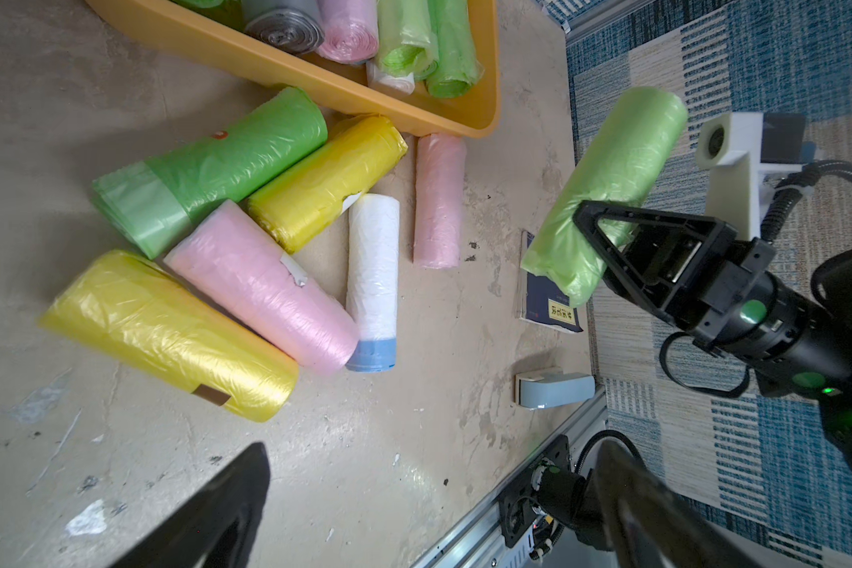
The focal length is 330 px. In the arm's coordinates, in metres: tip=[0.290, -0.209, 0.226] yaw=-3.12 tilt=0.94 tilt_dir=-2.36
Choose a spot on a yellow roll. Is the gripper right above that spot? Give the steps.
Yellow roll: pixel (123, 309)
Going straight down, the gripper lands at: (252, 374)
Error right in the image ≈ -0.063 m
Error up in the image ≈ 0.038 m
Image right, in the arm's axes = (cos(yaw), sin(yaw)) = (cos(-3.12), sin(-3.12)) = (-1.000, -0.022)
Image up, in the arm's axes = (-sin(yaw), cos(yaw)) = (0.022, -1.000)
Move = error right · image right + error up · image up = -0.063 · (-1.000, -0.022) + 0.038 · (0.022, -1.000) = (0.064, -0.037) m
New position = tip + move = (0.290, -0.209) + (0.064, -0.037) = (0.354, -0.246) m
Distance to move = √(0.064² + (-0.037)²) = 0.074 m
Lined up (within 0.02 m)? 0.074 ≥ 0.02, so no
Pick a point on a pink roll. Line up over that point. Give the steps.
Pink roll: pixel (229, 257)
Going straight down, the gripper lands at: (252, 374)
Error right in the image ≈ -0.018 m
Error up in the image ≈ 0.067 m
Image right, in the arm's axes = (cos(yaw), sin(yaw)) = (cos(-3.12), sin(-3.12)) = (-1.000, -0.022)
Image up, in the arm's axes = (-sin(yaw), cos(yaw)) = (0.022, -1.000)
Move = error right · image right + error up · image up = -0.018 · (-1.000, -0.022) + 0.067 · (0.022, -1.000) = (0.019, -0.067) m
New position = tip + move = (0.290, -0.209) + (0.019, -0.067) = (0.309, -0.276) m
Distance to move = √(0.019² + (-0.067)²) = 0.070 m
Lined up before moving (within 0.02 m)? 0.070 ≥ 0.02, so no
